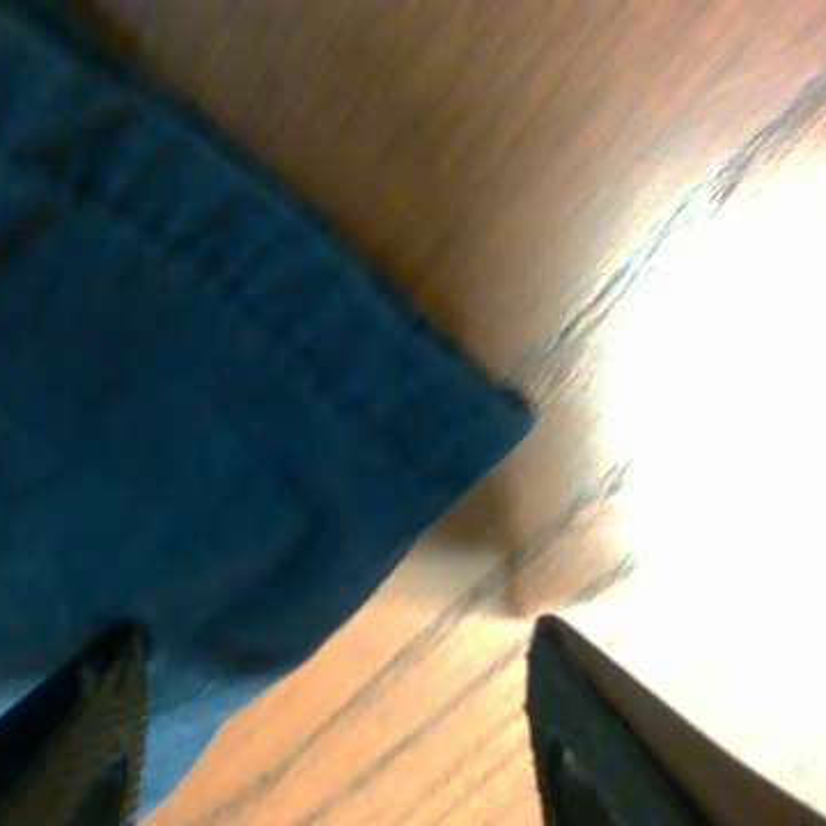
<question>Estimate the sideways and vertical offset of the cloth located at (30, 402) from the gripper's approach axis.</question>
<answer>left: 0.041 m, up: 0.030 m</answer>
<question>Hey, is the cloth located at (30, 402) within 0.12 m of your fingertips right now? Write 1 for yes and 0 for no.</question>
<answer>1</answer>
